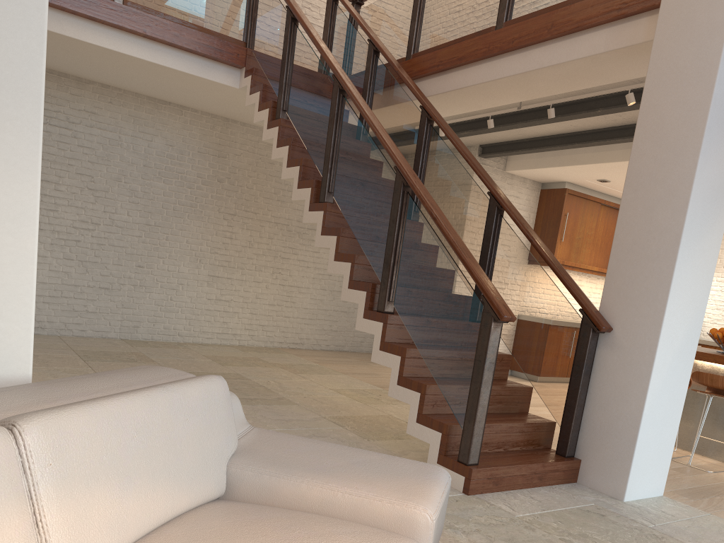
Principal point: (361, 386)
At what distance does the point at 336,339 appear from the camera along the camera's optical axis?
30.6 feet

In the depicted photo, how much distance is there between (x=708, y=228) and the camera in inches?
145

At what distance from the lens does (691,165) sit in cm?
350

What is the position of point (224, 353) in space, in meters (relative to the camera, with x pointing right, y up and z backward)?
(-1.69, 0.40, -7.56)

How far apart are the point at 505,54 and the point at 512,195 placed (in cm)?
374

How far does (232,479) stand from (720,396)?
4.87 metres

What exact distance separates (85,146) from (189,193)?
1245 millimetres

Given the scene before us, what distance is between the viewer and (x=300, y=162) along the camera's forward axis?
523 centimetres

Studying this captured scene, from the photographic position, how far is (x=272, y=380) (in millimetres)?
6270

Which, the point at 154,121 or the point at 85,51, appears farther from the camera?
the point at 154,121

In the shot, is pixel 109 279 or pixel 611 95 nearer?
pixel 611 95

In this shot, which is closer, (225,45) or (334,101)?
(334,101)

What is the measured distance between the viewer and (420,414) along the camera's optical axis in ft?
12.8

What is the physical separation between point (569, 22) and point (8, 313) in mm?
4332

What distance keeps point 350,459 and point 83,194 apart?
6277mm

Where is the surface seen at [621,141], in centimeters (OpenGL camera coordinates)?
(273, 257, -647)

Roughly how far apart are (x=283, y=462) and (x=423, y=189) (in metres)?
2.52

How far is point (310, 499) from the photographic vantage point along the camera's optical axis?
1.95 metres

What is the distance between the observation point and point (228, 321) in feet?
27.2

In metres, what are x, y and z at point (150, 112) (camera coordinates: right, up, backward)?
(-2.48, 3.21, -7.21)

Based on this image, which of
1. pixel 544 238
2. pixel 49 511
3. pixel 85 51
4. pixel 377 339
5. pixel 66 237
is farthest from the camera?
pixel 544 238

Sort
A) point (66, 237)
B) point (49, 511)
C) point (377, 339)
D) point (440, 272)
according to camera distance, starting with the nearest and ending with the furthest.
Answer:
point (49, 511)
point (440, 272)
point (377, 339)
point (66, 237)

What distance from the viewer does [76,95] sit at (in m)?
6.76
